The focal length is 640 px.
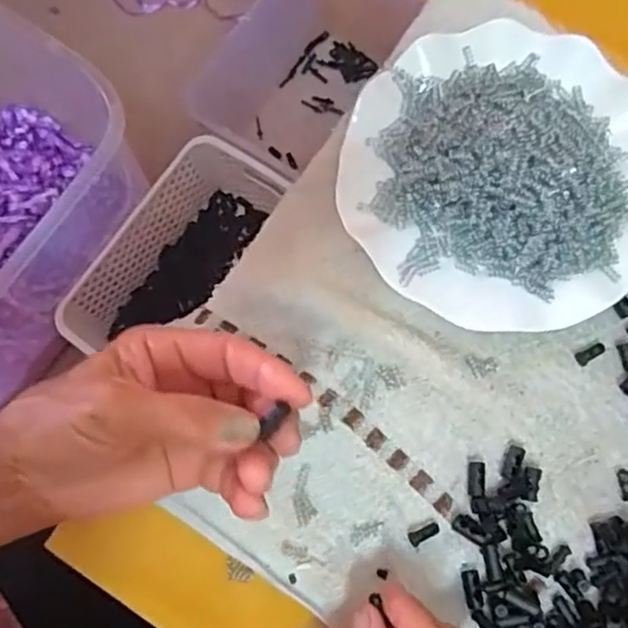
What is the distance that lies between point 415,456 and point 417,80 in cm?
22.0

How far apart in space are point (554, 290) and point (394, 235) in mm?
94

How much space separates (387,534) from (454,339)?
114mm

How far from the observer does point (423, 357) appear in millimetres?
354

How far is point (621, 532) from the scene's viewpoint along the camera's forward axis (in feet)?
1.05

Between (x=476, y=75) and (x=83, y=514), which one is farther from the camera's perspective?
(x=476, y=75)

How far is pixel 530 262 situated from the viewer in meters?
0.35

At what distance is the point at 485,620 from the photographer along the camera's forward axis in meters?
0.32

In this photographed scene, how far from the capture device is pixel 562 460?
1.118ft

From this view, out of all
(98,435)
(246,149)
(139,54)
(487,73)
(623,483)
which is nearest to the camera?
(98,435)

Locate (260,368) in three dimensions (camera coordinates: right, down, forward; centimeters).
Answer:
(-2.3, 2.4, 28.7)

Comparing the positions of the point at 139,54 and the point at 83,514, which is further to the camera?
the point at 139,54

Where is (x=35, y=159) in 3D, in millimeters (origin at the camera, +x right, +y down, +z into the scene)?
(-367, -202, 892)

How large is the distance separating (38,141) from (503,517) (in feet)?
2.72

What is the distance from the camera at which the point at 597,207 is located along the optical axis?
0.35 meters

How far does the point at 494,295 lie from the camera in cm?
35.5

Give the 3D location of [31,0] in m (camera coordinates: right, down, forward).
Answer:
(-0.411, -0.457, 1.001)

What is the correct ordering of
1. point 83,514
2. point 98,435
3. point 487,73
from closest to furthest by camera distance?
point 98,435, point 83,514, point 487,73

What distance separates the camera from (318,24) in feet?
3.13

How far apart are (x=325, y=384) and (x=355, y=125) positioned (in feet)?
0.50

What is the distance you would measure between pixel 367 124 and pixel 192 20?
72.2 centimetres

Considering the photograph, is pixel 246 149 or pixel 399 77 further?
pixel 246 149

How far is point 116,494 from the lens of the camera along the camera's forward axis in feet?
0.98
